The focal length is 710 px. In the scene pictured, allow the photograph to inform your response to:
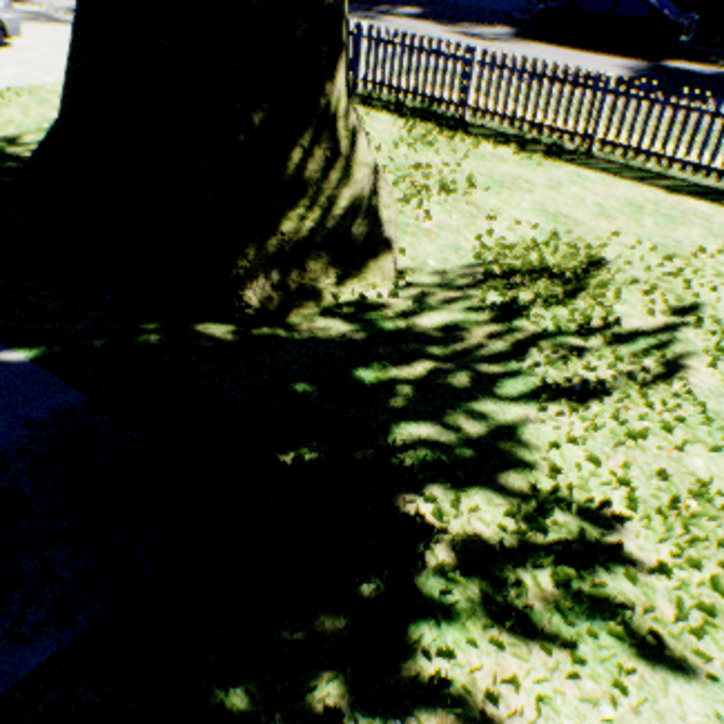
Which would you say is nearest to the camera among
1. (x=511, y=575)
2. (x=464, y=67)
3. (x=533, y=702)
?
(x=533, y=702)

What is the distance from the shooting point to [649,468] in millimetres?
5407

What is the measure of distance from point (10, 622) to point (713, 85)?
67.6 ft

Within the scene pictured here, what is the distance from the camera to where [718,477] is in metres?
5.40

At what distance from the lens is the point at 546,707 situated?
3.73 meters

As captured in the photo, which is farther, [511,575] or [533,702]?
[511,575]

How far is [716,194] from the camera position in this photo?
11.1 meters

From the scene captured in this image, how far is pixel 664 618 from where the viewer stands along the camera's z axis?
14.0 ft

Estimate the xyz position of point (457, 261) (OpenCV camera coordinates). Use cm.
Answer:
(111, -115, 818)

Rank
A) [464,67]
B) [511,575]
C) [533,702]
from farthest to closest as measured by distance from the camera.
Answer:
[464,67], [511,575], [533,702]

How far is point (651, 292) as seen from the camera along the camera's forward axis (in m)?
7.92

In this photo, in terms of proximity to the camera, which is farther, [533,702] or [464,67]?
[464,67]

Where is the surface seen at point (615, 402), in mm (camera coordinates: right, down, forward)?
(2171, 339, 6077)

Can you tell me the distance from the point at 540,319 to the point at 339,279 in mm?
2051

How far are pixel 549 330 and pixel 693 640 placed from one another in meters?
3.46

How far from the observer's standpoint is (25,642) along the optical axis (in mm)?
3742

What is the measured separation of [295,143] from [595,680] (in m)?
4.73

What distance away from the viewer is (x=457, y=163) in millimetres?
11080

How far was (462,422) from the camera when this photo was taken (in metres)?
5.68

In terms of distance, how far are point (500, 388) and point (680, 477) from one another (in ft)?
5.13

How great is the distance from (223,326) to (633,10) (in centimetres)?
2011

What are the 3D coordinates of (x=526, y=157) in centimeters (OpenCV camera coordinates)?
(275, -340, 1179)
